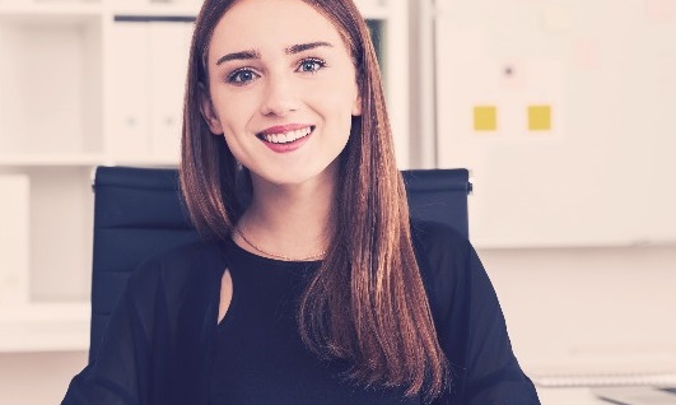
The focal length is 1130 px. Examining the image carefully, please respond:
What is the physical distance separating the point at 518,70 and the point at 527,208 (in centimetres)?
37

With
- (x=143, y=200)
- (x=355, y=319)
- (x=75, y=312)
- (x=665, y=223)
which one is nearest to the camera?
(x=355, y=319)

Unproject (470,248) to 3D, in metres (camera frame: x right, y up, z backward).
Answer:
(0.16, -0.06, -1.42)

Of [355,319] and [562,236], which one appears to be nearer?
[355,319]

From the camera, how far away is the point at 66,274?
2.94 metres

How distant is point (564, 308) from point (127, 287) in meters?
2.06

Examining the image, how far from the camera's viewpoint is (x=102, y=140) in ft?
8.91

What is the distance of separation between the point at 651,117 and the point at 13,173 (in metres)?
1.71

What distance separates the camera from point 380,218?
1338mm

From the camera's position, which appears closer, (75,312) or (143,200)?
(143,200)

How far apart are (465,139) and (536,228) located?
31 cm

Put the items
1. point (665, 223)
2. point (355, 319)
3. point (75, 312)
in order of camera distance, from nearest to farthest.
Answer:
point (355, 319), point (75, 312), point (665, 223)

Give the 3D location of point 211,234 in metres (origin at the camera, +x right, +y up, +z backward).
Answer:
(-0.15, -0.04, -1.39)

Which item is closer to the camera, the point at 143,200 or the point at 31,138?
the point at 143,200

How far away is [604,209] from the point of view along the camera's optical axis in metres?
3.12

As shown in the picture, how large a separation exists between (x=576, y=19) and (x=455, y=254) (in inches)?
72.5

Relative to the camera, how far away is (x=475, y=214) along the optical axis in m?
3.05

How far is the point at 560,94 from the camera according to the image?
3.09 metres

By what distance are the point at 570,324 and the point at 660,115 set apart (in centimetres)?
62

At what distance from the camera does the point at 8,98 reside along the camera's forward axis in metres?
2.90

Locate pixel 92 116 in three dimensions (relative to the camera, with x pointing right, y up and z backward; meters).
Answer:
(-0.62, 0.22, -2.84)

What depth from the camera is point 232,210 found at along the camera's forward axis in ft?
4.65

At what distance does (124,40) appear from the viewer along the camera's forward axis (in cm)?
271
